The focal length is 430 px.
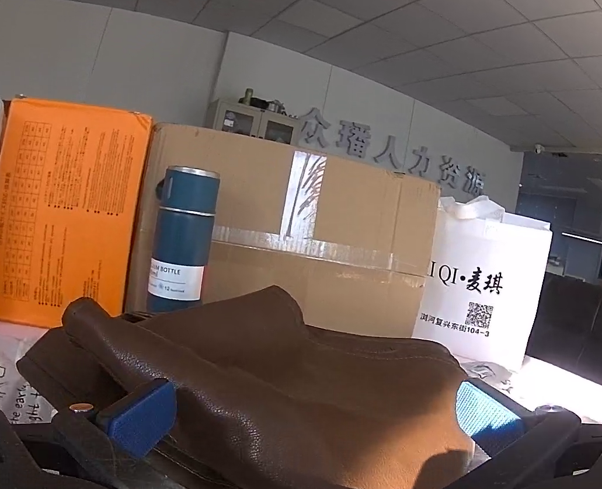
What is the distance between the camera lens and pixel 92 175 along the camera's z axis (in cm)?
48.9

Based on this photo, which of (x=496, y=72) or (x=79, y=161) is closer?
(x=79, y=161)

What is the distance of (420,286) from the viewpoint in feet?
2.044

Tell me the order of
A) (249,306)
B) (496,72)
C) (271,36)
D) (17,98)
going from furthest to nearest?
(271,36)
(496,72)
(17,98)
(249,306)

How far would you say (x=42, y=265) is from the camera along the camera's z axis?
1.566 feet

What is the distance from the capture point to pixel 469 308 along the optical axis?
0.693 metres

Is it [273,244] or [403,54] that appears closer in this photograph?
[273,244]

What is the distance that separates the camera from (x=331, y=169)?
0.576m

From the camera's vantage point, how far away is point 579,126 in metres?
4.029

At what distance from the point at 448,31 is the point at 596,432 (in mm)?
3644

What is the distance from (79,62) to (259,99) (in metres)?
1.753

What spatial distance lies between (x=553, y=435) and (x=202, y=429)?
0.115 metres

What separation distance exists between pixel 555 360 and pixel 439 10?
2.534 meters

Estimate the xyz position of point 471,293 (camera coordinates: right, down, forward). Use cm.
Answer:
(28.4, 7.8, 68.7)

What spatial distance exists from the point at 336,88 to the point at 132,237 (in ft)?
14.159

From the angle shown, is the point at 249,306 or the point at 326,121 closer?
the point at 249,306

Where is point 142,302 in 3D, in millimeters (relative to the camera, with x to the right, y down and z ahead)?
(-199, 70, 517)

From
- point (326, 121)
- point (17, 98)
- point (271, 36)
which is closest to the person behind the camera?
point (17, 98)

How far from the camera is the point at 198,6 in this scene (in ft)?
11.159

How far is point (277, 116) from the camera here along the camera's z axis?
12.717 feet

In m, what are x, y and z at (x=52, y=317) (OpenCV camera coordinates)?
(-0.315, 0.086, 0.485)

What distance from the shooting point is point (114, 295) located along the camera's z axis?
1.669 feet

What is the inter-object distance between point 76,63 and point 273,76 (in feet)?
6.377
